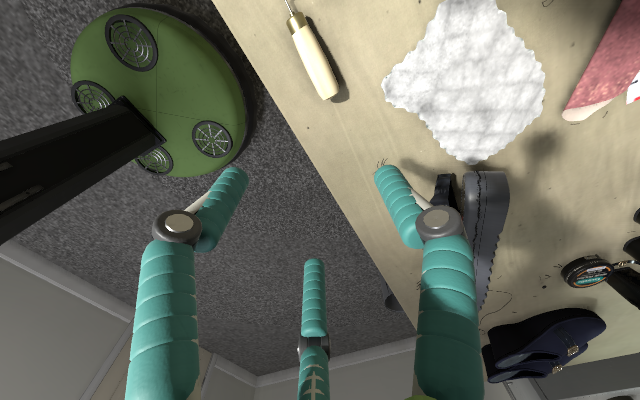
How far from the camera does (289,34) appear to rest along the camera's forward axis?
0.811 ft

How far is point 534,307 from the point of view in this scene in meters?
0.549

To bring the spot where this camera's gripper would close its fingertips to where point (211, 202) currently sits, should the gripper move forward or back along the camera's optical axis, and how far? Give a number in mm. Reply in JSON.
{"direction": "back", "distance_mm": 38}

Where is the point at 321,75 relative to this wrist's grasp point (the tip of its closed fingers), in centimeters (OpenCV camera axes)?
(0.6, -14.2, 11.7)

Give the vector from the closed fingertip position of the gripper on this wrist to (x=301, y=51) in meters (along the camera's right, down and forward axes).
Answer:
(-0.015, -0.163, 0.110)

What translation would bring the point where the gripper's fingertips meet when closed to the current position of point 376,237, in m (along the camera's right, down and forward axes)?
(0.105, 0.056, 0.285)

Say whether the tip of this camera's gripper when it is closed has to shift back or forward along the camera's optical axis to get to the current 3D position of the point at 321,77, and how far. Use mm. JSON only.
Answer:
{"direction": "forward", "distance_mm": 118}

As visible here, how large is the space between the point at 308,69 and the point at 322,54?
2.0cm

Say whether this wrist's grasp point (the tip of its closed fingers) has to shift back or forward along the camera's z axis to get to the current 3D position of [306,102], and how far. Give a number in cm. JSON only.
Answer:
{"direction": "forward", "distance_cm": 15.6}

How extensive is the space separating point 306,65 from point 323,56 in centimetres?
2.0

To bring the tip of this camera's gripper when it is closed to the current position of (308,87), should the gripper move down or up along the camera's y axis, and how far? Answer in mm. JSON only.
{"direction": "up", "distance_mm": 144}

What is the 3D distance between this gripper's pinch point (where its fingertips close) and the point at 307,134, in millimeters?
204

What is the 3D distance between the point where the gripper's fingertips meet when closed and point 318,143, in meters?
0.205

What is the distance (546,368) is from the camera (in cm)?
57.4

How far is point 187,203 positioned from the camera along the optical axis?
50.24 inches

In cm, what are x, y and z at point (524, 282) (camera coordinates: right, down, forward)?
(43.4, 17.5, 49.5)

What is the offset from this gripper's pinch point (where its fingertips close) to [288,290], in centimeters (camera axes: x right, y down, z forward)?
(-23.0, 66.1, 160.0)

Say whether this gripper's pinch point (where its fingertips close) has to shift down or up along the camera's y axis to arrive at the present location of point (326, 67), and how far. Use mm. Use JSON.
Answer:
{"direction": "up", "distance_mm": 150}

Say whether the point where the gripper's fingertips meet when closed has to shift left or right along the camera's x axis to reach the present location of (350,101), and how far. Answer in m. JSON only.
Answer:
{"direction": "right", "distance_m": 0.041}

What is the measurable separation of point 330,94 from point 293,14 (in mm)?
81
